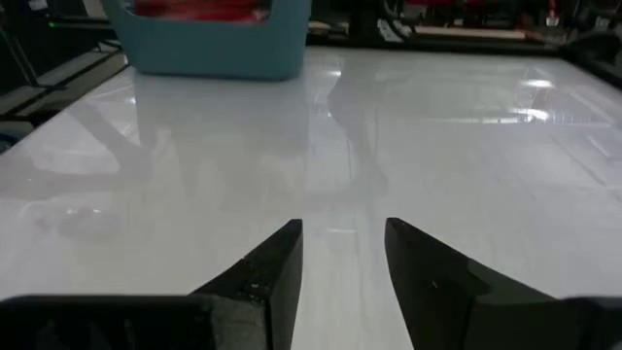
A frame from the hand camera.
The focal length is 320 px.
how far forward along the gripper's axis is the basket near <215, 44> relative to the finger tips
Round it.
Counting only the direction the gripper points, the basket is ahead of the jaw tips by 0.31 m.
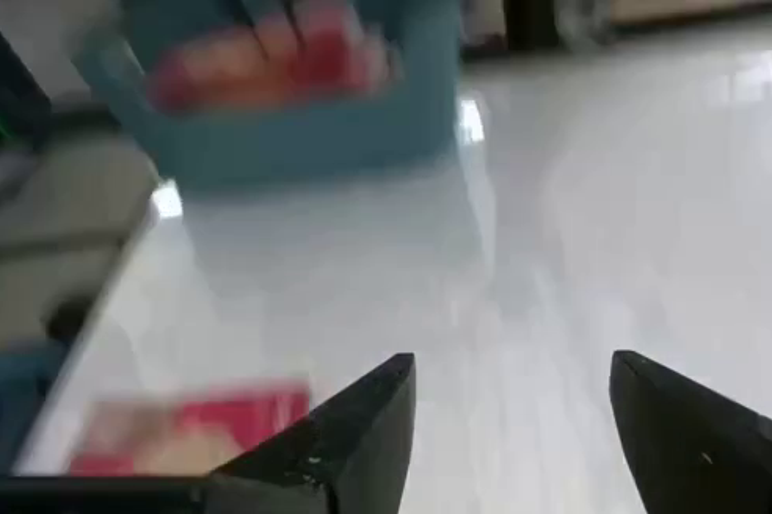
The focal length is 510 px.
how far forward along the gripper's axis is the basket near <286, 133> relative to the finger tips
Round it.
Counting only the direction the gripper points, the basket near <286, 133> is ahead of the jaw tips by 0.28 m.
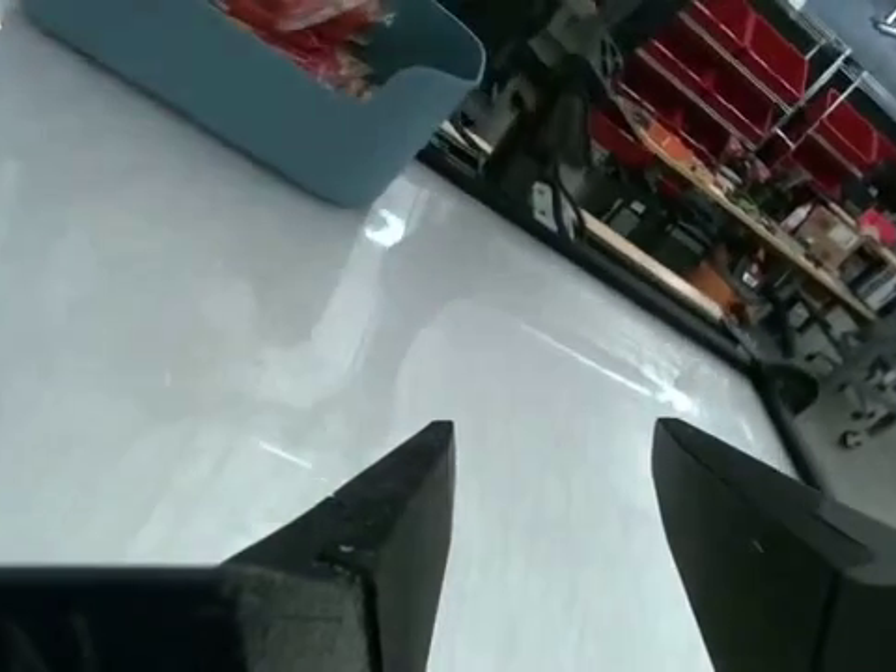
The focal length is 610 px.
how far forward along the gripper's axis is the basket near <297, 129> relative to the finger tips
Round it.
Counting only the direction the gripper points, the basket near <297, 129> is ahead of the jaw tips by 0.28 m.
